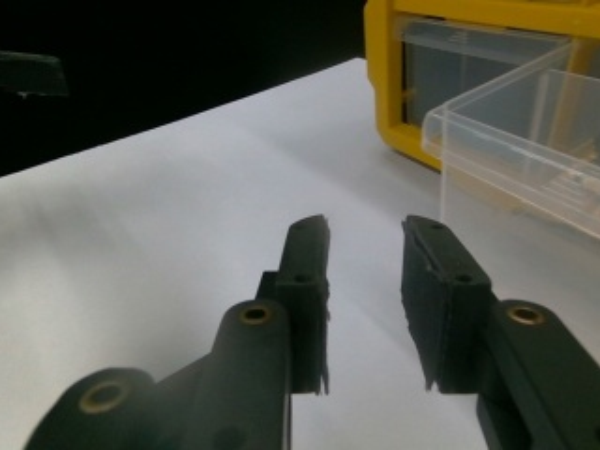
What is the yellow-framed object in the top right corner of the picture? A small storage cabinet
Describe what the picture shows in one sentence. A robot gripper with two dark fingers is held over a white tabletop, with a yellow-framed storage unit and its open clear drawer at the upper right and a black background behind.
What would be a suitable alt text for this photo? Black gripper fingers over a white surface, near a yellow cabinet with a clear plastic drawer pulled out.
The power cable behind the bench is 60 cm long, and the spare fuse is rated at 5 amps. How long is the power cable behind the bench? 60 cm
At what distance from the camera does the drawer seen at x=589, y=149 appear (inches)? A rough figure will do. 8 inches.
